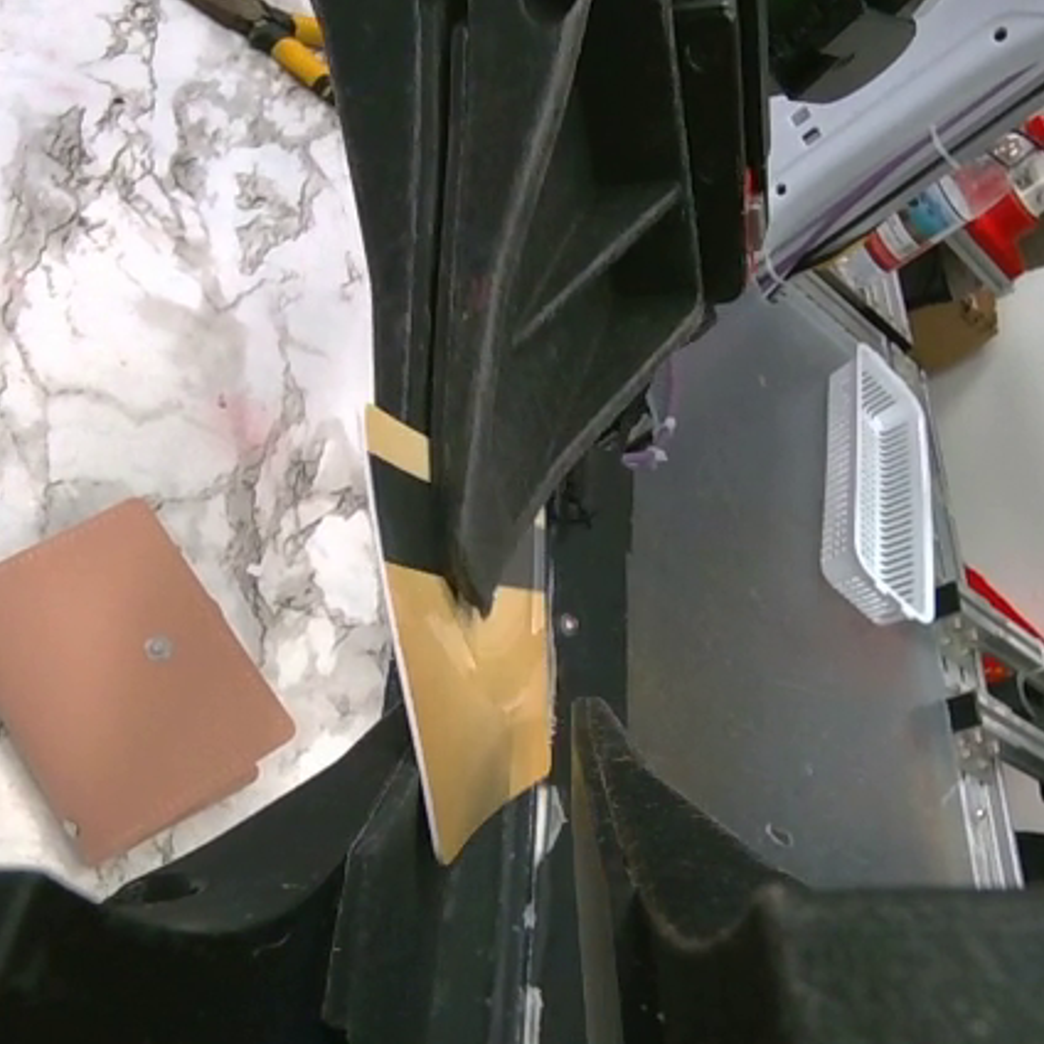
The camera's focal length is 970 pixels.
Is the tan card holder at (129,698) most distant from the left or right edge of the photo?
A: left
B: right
B: right
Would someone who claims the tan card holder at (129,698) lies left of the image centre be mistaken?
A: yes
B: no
B: no
